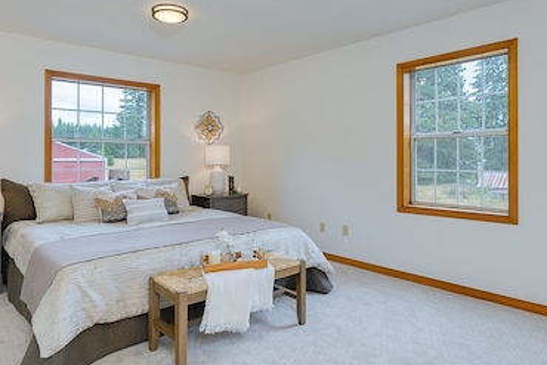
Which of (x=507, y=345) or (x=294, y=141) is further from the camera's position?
(x=294, y=141)

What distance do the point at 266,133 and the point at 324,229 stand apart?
4.96ft

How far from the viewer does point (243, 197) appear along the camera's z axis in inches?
208

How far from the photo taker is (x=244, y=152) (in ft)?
19.2

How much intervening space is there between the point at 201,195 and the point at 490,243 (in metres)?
3.16

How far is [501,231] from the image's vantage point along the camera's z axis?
3481mm

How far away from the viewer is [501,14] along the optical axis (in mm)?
3345

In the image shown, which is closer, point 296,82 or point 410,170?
point 410,170

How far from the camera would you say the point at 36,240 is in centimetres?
291

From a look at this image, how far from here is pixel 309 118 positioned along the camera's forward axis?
16.1ft

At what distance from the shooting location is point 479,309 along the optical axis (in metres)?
3.36

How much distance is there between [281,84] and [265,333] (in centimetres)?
331

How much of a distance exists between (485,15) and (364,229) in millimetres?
2278

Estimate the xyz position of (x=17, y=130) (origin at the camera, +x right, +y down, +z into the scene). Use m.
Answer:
(-2.55, -0.52, 3.88)

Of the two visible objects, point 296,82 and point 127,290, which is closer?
point 127,290

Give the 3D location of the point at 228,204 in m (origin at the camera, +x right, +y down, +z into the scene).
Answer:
(-0.58, 0.26, 5.13)

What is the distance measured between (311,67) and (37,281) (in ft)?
11.9

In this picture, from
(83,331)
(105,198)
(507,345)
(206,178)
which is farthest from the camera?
(206,178)

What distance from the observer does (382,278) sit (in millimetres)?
4126

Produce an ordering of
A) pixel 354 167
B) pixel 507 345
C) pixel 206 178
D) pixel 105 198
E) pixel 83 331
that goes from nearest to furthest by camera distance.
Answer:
1. pixel 83 331
2. pixel 507 345
3. pixel 105 198
4. pixel 354 167
5. pixel 206 178

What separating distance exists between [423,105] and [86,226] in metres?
3.29

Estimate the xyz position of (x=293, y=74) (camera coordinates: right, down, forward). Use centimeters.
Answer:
(24, -136, 506)

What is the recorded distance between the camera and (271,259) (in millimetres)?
3027
